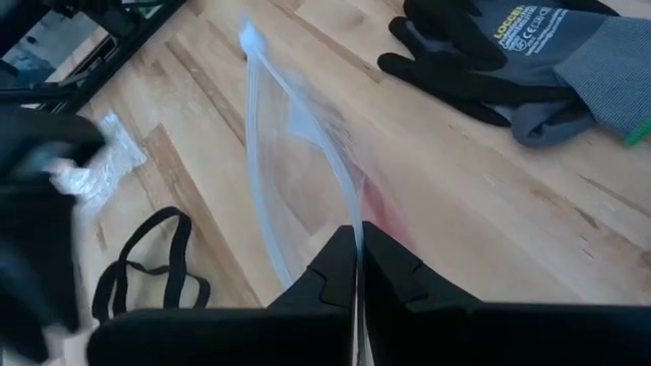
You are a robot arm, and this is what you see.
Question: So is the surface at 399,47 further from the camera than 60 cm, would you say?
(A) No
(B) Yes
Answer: A

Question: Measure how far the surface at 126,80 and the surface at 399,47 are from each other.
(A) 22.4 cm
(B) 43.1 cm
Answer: B

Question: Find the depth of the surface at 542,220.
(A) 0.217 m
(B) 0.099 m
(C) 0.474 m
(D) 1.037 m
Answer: A

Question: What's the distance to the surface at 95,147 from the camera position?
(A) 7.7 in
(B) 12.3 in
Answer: A

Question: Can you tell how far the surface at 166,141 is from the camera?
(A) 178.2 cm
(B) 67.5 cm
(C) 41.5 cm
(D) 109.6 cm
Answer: C

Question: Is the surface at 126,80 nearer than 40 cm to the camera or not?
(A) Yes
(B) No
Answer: B

